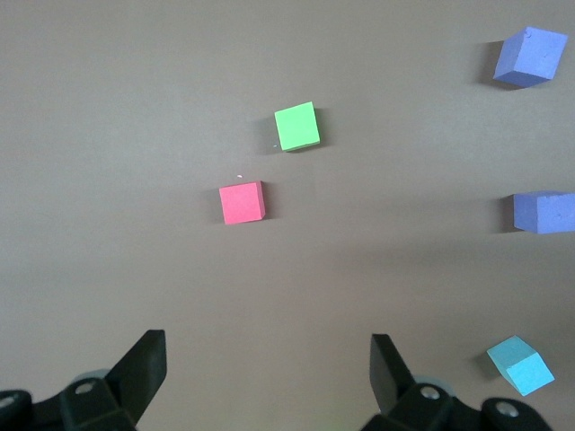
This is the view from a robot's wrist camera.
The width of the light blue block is 6.8 centimeters.
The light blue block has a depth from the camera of 57.1 centimeters.
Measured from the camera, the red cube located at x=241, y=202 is 56.6 centimeters away.
